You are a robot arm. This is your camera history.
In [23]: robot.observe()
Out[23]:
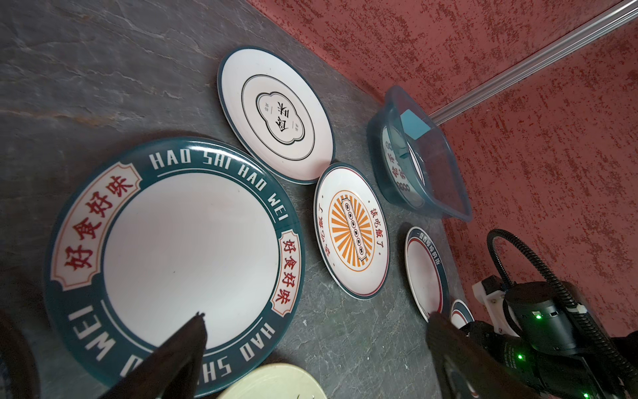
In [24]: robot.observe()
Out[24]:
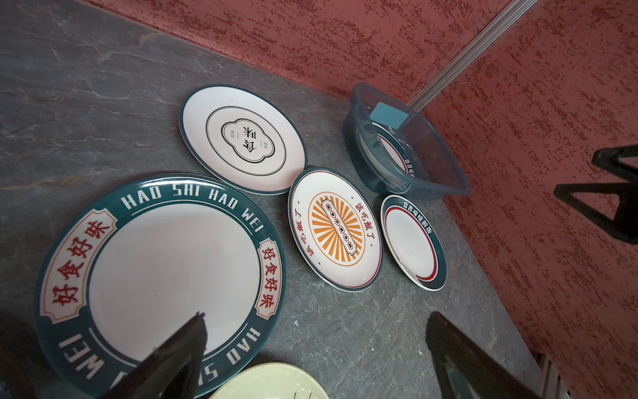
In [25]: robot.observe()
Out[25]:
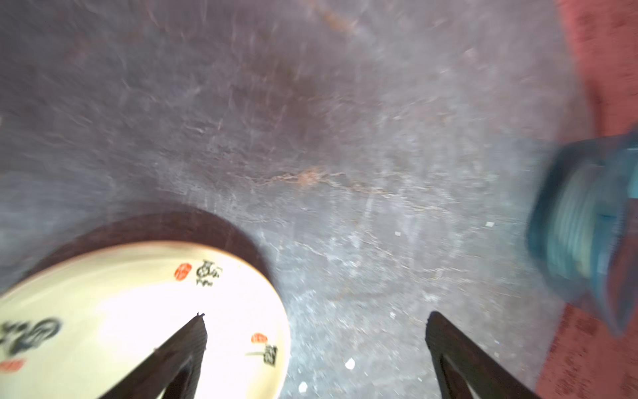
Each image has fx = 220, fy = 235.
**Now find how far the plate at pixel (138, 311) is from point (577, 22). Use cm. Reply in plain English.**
I'd say 59.9 centimeters.

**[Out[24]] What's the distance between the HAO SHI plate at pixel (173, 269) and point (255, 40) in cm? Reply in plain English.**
About 41.6 centimeters.

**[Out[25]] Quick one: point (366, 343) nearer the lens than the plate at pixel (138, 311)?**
Nope.

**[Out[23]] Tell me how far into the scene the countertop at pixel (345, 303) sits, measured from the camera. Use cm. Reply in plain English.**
The camera is 28.7 centimeters from the countertop at pixel (345, 303).

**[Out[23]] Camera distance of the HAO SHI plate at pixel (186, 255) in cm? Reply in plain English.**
The HAO SHI plate at pixel (186, 255) sits about 17.5 centimeters away.

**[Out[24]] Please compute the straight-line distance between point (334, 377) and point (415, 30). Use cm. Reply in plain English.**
My estimate is 66.9 centimeters.

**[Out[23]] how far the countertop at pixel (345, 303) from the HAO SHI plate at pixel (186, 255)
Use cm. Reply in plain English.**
19.7 centimeters or so.

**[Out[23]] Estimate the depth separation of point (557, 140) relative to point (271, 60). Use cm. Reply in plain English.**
About 25.8 centimeters.

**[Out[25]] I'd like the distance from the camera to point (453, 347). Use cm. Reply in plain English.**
Somewhere near 7.7 centimeters.

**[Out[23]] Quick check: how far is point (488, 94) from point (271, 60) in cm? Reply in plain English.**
Best guess: 69.3 centimeters.

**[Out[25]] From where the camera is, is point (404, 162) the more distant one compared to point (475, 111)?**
Nope.

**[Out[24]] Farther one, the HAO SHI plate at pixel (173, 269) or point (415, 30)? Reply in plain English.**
That's point (415, 30).

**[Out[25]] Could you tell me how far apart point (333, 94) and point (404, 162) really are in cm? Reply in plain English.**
roughly 8.9 centimeters

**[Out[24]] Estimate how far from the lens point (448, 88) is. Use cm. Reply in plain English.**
Roughly 71.7 centimeters from the viewpoint.

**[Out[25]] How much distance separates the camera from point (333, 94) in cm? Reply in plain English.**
Depth: 16.1 centimeters.

